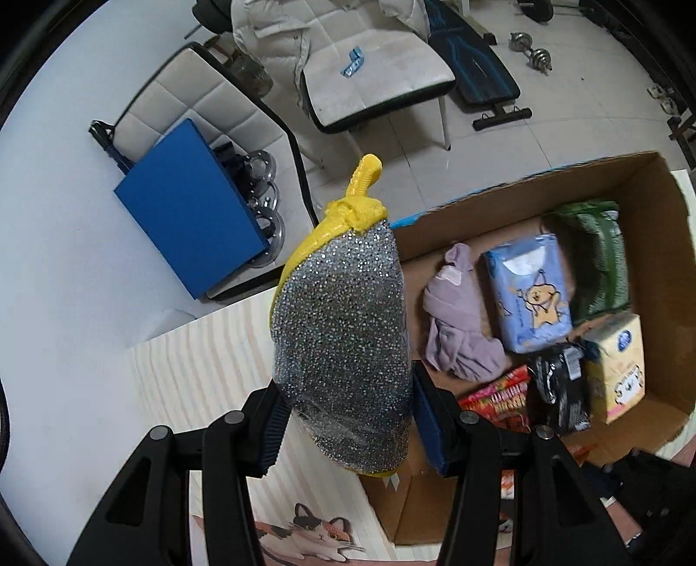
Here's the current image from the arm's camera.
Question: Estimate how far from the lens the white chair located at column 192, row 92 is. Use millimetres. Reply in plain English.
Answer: Approximately 405 millimetres.

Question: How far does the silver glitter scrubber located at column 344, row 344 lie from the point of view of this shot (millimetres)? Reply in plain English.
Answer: 82 millimetres, roughly.

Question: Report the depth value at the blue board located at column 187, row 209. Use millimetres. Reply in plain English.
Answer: Roughly 551 millimetres.

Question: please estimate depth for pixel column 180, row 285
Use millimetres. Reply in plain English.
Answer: It's about 649 millimetres away.

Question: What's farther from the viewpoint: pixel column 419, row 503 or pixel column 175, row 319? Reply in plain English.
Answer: Pixel column 175, row 319 is further away.

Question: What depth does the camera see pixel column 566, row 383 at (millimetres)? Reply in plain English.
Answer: Its depth is about 174 millimetres.

